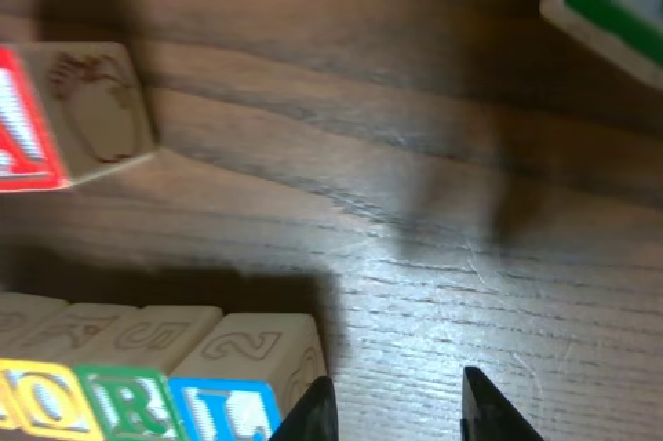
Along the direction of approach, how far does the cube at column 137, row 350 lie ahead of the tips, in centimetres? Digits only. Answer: 2.7
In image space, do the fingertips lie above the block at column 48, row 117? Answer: No
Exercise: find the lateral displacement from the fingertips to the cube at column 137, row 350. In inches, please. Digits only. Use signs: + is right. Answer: -2.7
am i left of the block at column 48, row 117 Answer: No
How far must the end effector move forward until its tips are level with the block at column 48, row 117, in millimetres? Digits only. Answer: 22
